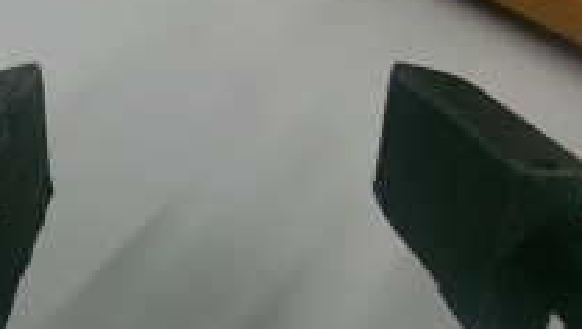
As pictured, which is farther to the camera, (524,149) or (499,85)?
(499,85)

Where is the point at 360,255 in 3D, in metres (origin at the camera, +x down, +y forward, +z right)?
(0.019, 0.135, 0.014)

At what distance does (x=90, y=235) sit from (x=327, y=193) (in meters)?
0.053

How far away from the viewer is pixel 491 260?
0.259 feet

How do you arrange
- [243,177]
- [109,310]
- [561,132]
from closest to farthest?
[109,310]
[243,177]
[561,132]

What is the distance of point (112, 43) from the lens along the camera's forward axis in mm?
151

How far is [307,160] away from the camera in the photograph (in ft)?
0.474

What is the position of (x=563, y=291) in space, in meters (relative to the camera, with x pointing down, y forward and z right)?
(0.014, 0.076, 0.030)

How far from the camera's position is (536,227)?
0.247 feet

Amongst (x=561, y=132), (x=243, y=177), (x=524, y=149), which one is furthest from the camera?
(x=561, y=132)

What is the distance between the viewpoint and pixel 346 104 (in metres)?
0.155

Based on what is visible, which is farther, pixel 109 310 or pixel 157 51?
pixel 157 51

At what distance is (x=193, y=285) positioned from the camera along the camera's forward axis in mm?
123

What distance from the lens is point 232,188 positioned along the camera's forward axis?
13.6cm

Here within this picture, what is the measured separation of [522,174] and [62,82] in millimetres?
108

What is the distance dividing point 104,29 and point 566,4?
0.119 metres

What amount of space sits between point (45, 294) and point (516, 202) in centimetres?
8.7

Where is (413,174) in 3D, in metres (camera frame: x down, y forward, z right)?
(0.001, 0.093, 0.017)

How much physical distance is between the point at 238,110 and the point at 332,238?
0.125 ft

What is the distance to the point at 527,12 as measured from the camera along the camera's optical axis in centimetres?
17.3

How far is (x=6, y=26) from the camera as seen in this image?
0.480ft

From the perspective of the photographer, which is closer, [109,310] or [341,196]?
[109,310]

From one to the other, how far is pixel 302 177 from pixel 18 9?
0.087m
